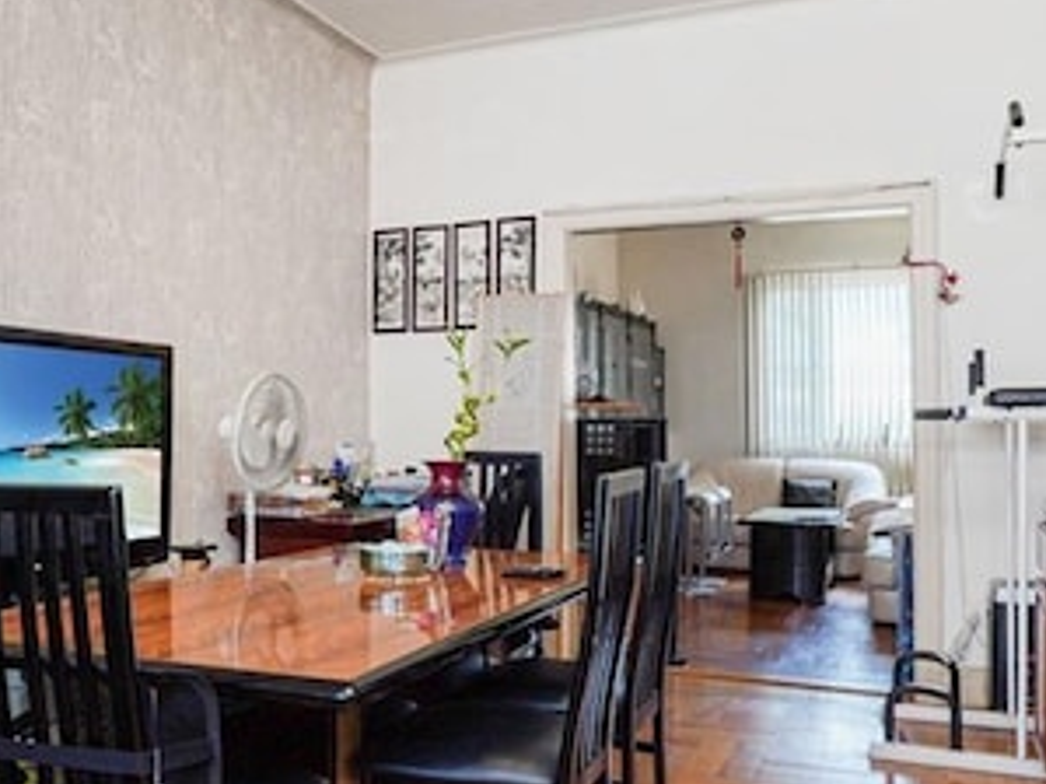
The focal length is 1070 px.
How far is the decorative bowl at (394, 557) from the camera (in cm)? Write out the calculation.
Opposite edges: (359, 559), (431, 559)
Real size ≈ 18.3 cm
Size in pixels = 431 − 359 = 72 px
Depth = focal length × real size / size in pixels = 1070 × 18.3 / 72 = 272.0 cm
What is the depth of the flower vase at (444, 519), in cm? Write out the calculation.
Opposite edges: (440, 459), (457, 565)
Real size ≈ 28.7 cm
Size in pixels = √((457 − 440)² + (565 − 459)²) = 107 px
Depth = focal length × real size / size in pixels = 1070 × 28.7 / 107 = 287.0 cm
